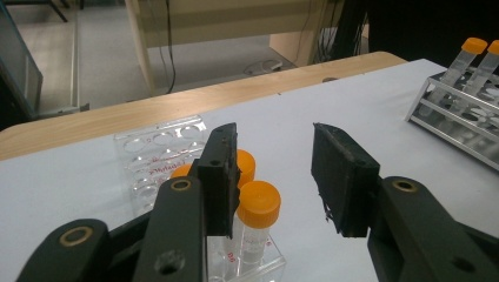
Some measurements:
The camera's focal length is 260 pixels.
I'm about to grab the orange cap near (259, 196). How wide is it? 0.7 inches
Give me the range from the camera to the orange cap near (259, 196). 4.7 inches
How far are the orange cap near (259, 196) and the centrifuge tube near (473, 46) from each other? 13.4 inches
